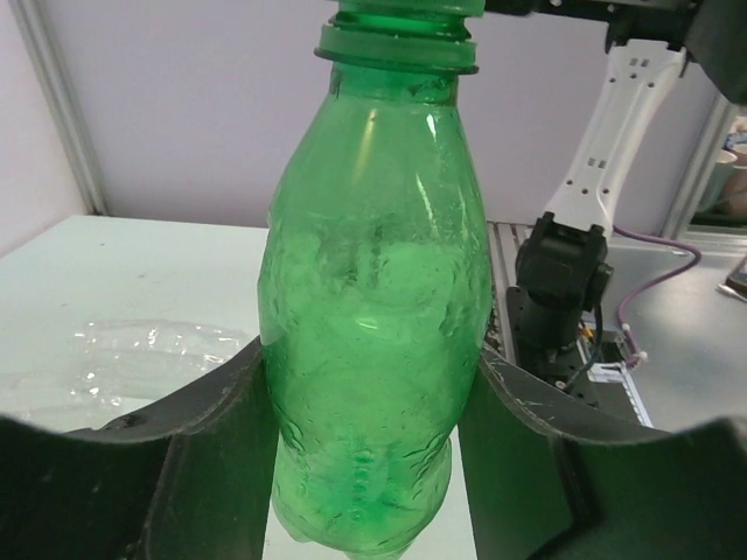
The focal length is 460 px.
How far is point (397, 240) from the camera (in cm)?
9.0
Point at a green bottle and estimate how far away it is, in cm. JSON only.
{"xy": [375, 280], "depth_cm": 9.2}
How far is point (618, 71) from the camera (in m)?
0.417
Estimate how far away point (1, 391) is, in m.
0.455
